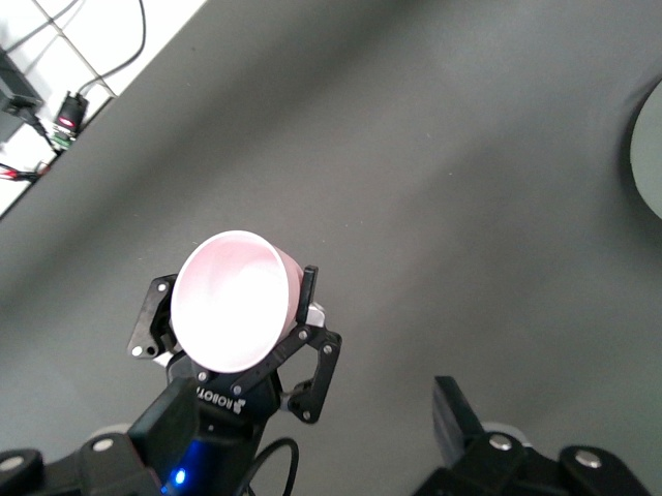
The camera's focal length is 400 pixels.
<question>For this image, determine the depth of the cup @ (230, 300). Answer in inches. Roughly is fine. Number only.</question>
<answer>11</answer>
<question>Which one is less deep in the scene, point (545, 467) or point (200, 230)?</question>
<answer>point (545, 467)</answer>
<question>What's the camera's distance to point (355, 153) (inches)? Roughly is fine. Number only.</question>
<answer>23</answer>
